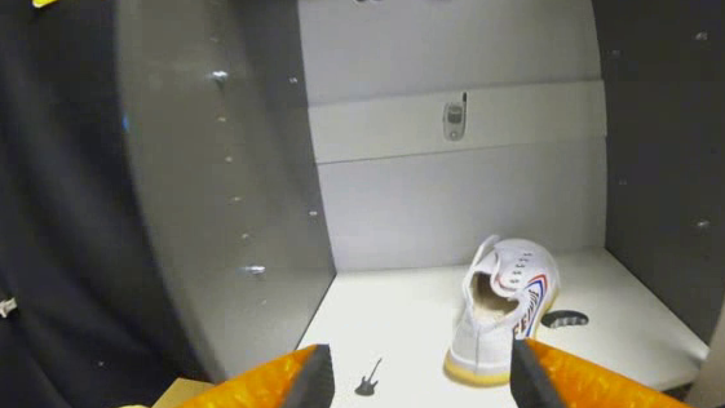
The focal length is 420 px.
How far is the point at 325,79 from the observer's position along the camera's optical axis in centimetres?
43.4

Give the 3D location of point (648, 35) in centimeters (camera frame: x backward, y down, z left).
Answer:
(-27.3, -16.3, -24.0)

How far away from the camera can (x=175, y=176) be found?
20.8 cm

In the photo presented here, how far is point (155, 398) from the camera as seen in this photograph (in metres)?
0.689

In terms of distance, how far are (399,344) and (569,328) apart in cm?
14.5

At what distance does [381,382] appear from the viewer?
0.297 m

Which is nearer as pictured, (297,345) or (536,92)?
(297,345)

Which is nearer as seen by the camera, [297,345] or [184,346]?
[297,345]

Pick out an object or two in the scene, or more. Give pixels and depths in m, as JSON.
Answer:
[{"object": "mobile phone", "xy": [455, 119], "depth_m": 0.432}]

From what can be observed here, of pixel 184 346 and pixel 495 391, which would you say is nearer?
pixel 495 391

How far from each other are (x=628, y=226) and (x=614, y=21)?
0.247 metres

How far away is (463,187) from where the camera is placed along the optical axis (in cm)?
45.6

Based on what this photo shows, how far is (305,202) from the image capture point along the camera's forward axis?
0.415 meters

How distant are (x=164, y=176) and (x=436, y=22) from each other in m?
0.334

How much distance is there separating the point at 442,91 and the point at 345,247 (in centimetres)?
23.0

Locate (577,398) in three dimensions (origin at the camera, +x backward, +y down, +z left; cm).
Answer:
(-9.4, 6.3, -5.6)

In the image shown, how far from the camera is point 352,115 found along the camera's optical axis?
0.444m

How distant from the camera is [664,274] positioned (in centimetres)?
30.7
